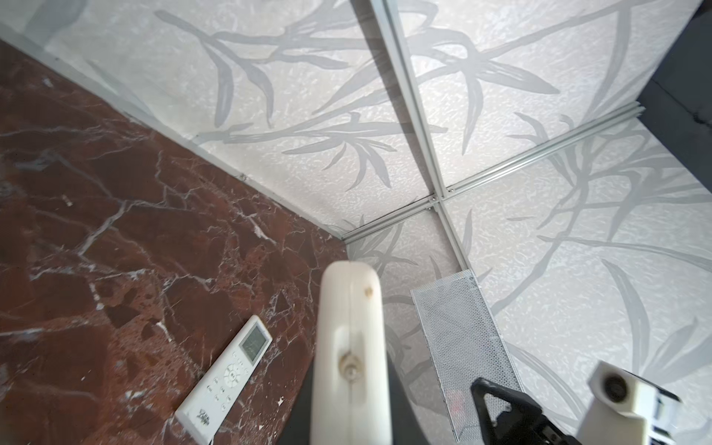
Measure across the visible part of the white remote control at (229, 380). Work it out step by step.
Physical size ≈ 5.5 cm
Edges: (209, 368), (242, 388)
Size in the image = √((242 − 209)² + (388 − 368)²) = 39 px
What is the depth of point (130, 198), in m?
0.326
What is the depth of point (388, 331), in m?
0.823
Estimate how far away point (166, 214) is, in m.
0.362
